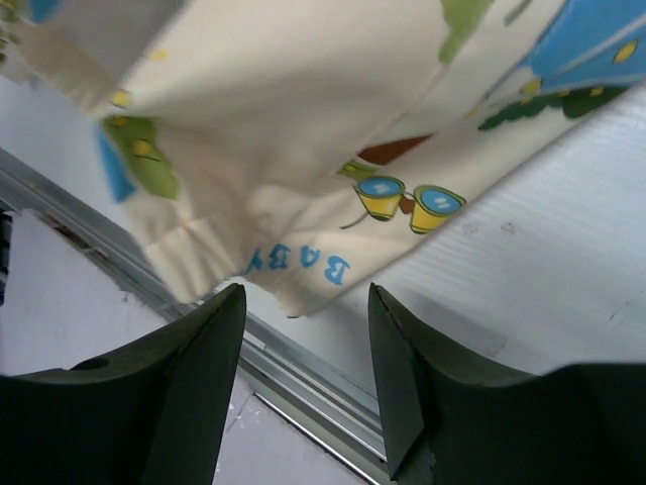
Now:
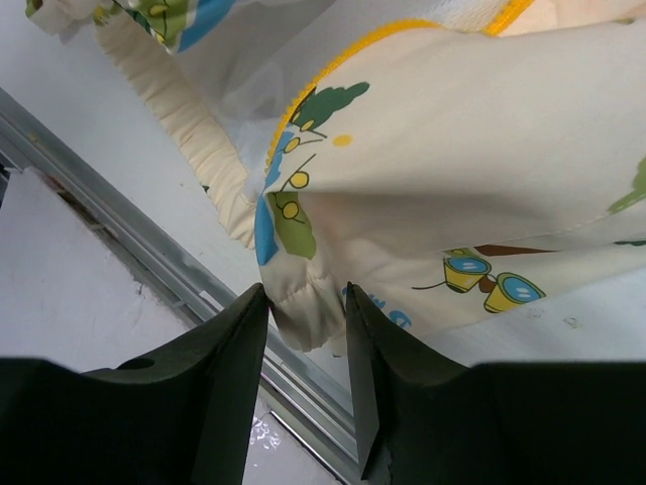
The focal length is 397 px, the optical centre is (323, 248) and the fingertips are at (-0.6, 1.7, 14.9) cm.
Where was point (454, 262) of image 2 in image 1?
[365, 187]
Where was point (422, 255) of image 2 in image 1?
[326, 185]
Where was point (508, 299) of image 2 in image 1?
[431, 214]
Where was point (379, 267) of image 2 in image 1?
[298, 214]
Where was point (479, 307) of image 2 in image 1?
[408, 231]
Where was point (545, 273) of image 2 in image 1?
[454, 175]
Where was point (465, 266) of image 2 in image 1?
[378, 189]
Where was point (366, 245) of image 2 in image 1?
[273, 191]
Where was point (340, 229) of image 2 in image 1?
[232, 177]
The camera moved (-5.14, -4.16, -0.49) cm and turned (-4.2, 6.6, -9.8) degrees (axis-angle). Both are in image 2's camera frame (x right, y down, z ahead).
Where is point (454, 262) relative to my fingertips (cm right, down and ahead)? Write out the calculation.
Same point in image 1: (365, 187)
Lens distortion: small
With the camera's turn undone = (365, 187) rotated by (4.2, -6.6, 9.8) degrees = (332, 162)
Parallax in x = 332 - 454 = -122 px
Pixels from centre = 332 - 323 = 9 px
Depth = (focal length × move right - pixels from centre × move ahead) / parallax = (397 × (-5.14) - 9 × (-0.49)) / (-122) = (-2040.58 - (-4.41)) / (-122) = -2036.17 / (-122) = 16.7 cm
Right of the camera = (x - centre x) × depth / focal length = (454 - 323) × 16.7 / 397 = 5.5 cm
Down from the camera = (y - centre y) × depth / focal length = (262 - 248) × 16.7 / 397 = 0.6 cm
From the fingertips = (right, down, depth) - fingertips = (5.5, 0.6, 16.7) - (-0.6, 1.7, 14.9) = (6.1, -1.1, 1.8) cm
Between the fingers? no
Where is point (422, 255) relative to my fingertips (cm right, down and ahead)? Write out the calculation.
Same point in image 1: (326, 185)
Lens distortion: small
With the camera's turn undone = (326, 185) rotated by (4.2, -6.6, 9.8) degrees = (293, 152)
Parallax in x = 293 - 422 = -129 px
Pixels from centre = 293 - 323 = -30 px
Depth = (focal length × move right - pixels from centre × move ahead) / parallax = (397 × (-5.14) - (-30) × (-0.49)) / (-129) = (-2040.58 - 14.7) / (-129) = -2055.28 / (-129) = 15.9 cm
Right of the camera = (x - centre x) × depth / focal length = (422 - 323) × 15.9 / 397 = 4.0 cm
Down from the camera = (y - centre y) × depth / focal length = (255 - 248) × 15.9 / 397 = 0.3 cm
From the fingertips = (right, down, depth) - fingertips = (4.0, 0.3, 15.9) - (-0.6, 1.7, 14.9) = (4.6, -1.4, 1.0) cm
Between the fingers? no
